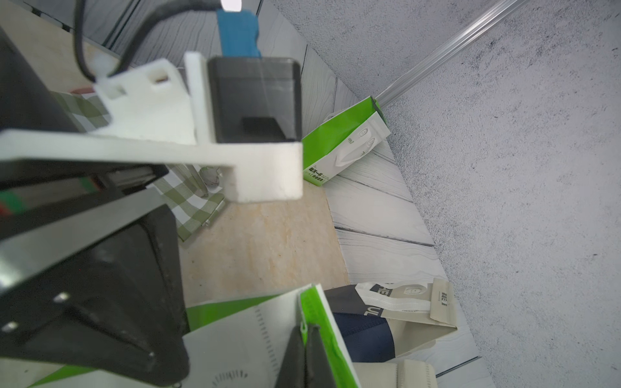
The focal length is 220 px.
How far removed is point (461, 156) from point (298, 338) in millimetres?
627

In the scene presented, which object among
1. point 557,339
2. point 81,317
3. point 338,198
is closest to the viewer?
point 81,317

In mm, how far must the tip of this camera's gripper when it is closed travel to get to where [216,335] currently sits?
48

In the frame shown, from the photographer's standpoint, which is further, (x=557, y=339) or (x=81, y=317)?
(x=557, y=339)

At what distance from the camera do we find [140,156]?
65mm

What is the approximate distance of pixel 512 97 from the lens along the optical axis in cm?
49.9

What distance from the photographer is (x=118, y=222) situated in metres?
0.080

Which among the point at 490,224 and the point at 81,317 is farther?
the point at 490,224

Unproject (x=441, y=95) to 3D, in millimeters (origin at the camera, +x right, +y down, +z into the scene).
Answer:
(365, -279, 586)

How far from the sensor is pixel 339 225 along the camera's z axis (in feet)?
2.321

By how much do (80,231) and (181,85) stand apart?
52 millimetres

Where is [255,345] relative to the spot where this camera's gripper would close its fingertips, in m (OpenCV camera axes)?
(-0.025, 0.011, 0.009)

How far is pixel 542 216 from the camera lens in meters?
0.448

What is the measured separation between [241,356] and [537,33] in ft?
2.594

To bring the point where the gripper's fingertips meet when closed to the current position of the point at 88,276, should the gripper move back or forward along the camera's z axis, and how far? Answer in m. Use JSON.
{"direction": "back", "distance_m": 0.020}

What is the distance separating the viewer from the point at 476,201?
0.517 m

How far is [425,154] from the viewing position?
594 millimetres

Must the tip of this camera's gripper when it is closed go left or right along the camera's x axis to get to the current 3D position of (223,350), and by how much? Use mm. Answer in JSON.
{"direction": "left", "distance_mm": 42}

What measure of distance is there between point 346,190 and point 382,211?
0.133 meters

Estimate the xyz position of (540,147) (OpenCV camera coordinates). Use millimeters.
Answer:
(498, -117, 461)

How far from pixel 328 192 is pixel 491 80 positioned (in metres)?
0.499

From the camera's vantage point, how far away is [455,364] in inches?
19.73

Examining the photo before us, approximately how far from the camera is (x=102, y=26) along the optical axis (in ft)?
1.176

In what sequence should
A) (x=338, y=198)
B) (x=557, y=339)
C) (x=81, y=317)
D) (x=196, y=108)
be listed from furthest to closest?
(x=338, y=198) > (x=557, y=339) > (x=81, y=317) > (x=196, y=108)

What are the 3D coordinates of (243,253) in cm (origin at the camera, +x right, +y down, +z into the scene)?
(-11.2, 7.9, 39.0)

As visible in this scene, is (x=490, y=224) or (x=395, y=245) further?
(x=395, y=245)

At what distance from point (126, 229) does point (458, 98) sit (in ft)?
2.351
